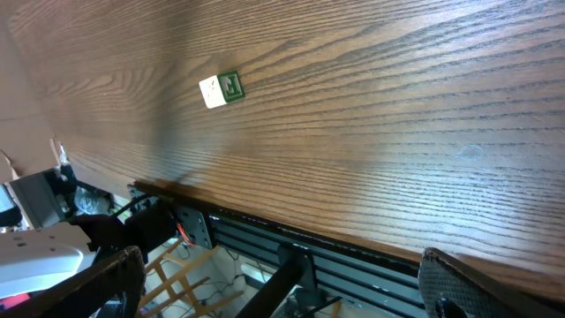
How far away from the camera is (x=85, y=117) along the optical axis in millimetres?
609

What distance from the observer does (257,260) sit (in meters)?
0.39

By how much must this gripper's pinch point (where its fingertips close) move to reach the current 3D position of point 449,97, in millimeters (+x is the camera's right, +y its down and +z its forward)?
(116, -76, 100)

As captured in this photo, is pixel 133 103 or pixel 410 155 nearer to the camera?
pixel 410 155

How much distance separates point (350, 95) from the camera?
9.32 inches

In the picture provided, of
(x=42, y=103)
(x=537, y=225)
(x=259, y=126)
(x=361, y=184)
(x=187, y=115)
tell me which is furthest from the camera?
(x=42, y=103)

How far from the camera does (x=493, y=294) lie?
6.4cm

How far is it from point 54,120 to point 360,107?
843mm

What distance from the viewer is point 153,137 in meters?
0.46

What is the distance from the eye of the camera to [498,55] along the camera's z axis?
17.1 cm

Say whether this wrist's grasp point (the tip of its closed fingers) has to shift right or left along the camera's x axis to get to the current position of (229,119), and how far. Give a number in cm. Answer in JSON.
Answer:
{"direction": "left", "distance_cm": 5.8}

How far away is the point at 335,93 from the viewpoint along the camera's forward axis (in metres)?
0.24

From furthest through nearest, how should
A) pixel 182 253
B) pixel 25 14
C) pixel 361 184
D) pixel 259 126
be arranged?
1. pixel 182 253
2. pixel 25 14
3. pixel 259 126
4. pixel 361 184

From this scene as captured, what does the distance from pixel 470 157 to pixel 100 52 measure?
0.54 m

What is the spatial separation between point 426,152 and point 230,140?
0.22 m

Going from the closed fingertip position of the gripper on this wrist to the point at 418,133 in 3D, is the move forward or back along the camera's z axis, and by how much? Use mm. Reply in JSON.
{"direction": "forward", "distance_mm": 120}

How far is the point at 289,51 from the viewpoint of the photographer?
0.26 meters

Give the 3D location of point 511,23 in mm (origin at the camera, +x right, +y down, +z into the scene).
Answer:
(133, -77, 163)

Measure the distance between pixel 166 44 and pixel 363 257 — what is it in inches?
13.20

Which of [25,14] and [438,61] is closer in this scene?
[438,61]

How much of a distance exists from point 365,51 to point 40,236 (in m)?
0.38

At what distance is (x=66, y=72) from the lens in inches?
22.93

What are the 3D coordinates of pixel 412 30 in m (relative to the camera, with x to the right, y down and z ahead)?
(0.090, -0.086, 0.193)

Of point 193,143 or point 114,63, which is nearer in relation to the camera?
point 193,143

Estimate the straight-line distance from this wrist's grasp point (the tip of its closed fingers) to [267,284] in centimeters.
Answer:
23.7

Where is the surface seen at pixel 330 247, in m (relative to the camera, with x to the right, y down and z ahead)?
(0.053, 0.094, 0.299)

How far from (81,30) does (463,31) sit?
55.5cm
